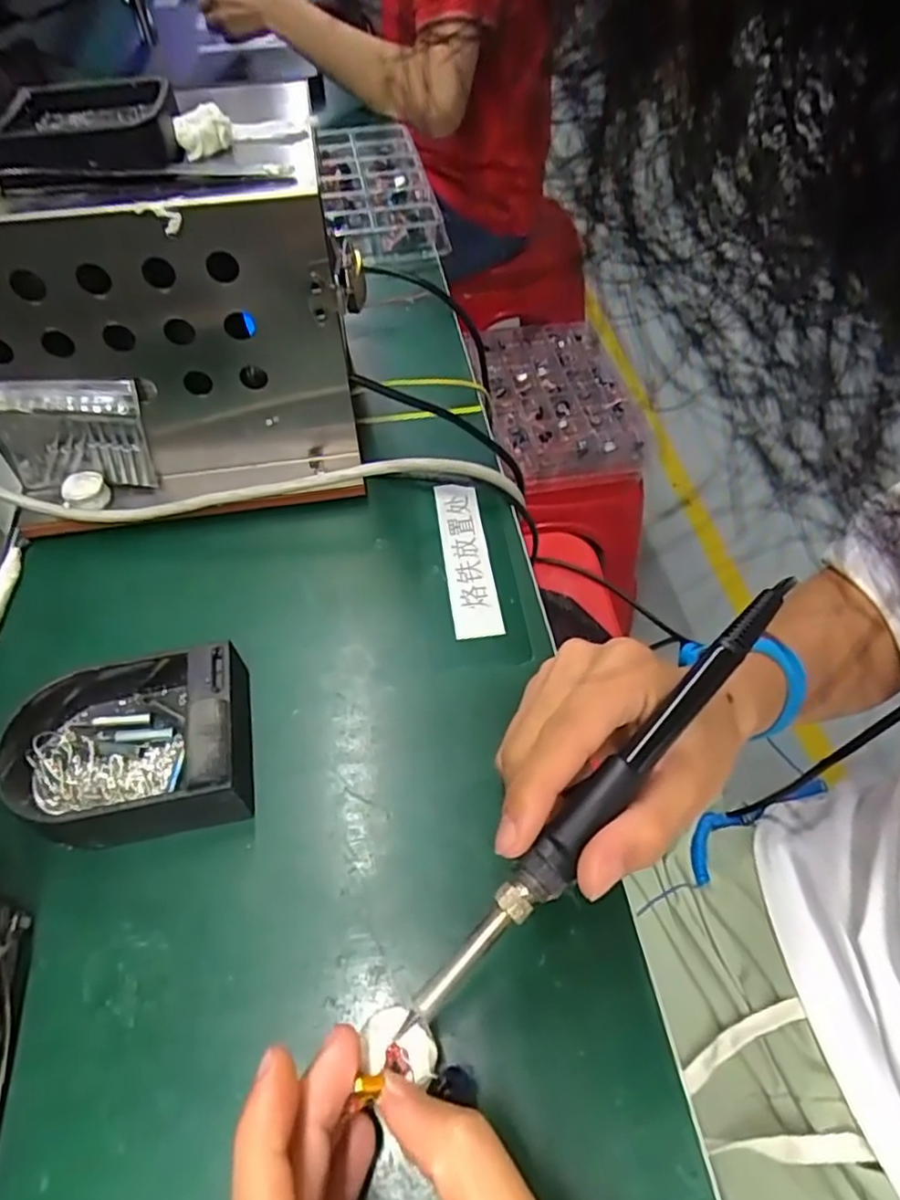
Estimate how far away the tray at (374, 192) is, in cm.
66.8
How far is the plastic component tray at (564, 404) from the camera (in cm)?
95.4
